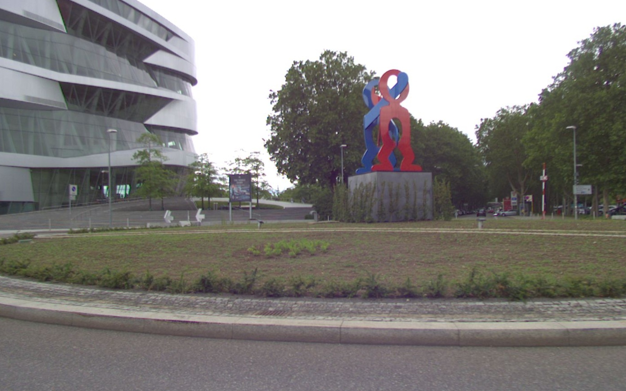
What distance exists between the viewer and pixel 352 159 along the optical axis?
187 feet

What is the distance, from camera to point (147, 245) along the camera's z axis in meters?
13.7

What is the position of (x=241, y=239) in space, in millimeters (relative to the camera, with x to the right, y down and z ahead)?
(-2201, 1332, 13957)

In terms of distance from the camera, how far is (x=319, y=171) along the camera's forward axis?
6025 cm

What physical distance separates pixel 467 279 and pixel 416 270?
1.11 m

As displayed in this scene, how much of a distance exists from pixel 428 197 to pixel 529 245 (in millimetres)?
11309

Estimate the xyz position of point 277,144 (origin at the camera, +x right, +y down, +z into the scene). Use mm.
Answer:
(-4812, -6900, 62533)

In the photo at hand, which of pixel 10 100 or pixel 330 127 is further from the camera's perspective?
pixel 10 100

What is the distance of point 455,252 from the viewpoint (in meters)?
9.73

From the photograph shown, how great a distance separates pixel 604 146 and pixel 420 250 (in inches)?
1878

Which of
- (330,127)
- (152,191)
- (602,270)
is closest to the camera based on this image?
(602,270)

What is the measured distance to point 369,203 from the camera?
20129 mm

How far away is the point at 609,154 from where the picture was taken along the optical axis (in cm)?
4810

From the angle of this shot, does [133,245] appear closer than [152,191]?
Yes

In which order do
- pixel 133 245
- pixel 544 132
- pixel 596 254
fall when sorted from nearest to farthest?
pixel 596 254 → pixel 133 245 → pixel 544 132

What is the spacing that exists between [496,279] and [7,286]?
8.21m

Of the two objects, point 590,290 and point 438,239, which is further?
point 438,239

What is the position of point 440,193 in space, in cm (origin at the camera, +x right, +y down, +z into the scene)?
(610, -6, 2145)

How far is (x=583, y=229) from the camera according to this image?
1482cm

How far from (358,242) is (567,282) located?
21.6 feet

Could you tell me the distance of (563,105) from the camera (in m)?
50.7

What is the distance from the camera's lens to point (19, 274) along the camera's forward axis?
8734 mm

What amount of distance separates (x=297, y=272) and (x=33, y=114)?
87942 mm
